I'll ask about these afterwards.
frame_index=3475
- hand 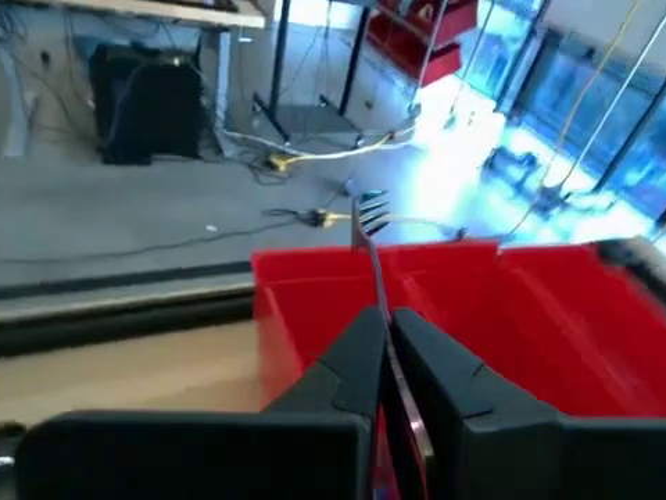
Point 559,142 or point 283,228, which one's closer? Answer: Point 283,228
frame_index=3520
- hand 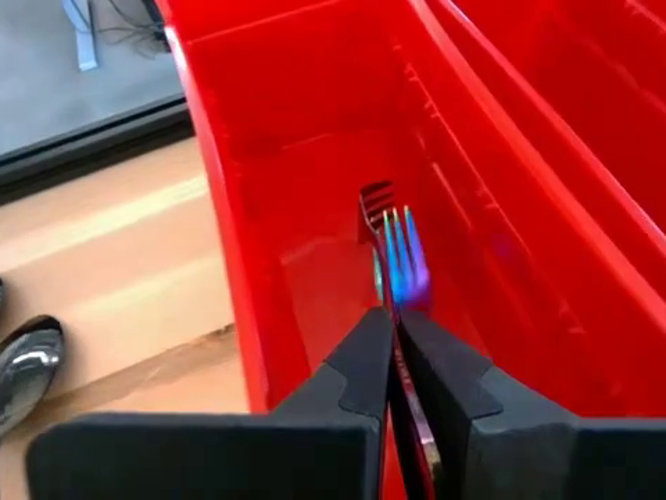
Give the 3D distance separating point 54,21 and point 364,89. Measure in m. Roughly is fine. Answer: 2.9 m
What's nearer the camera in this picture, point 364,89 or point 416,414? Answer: Point 416,414
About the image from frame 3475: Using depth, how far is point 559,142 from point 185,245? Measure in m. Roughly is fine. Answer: 2.7 m
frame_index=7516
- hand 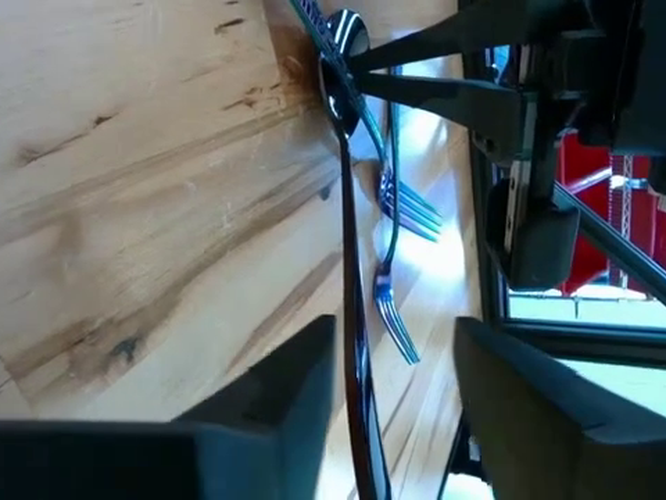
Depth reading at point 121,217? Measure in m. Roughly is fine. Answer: 0.1 m
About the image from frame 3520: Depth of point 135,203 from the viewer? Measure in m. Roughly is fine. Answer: 0.3 m
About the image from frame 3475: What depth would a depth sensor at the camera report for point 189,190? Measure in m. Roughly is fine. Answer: 2.3 m
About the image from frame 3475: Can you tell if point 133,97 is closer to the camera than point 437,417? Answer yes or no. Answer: No
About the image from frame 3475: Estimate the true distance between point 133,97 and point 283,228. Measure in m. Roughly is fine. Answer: 1.0 m
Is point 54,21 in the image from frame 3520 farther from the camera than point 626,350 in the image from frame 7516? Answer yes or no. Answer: Yes
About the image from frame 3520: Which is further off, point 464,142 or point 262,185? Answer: Point 262,185
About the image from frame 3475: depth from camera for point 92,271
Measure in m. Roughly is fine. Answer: 1.7 m
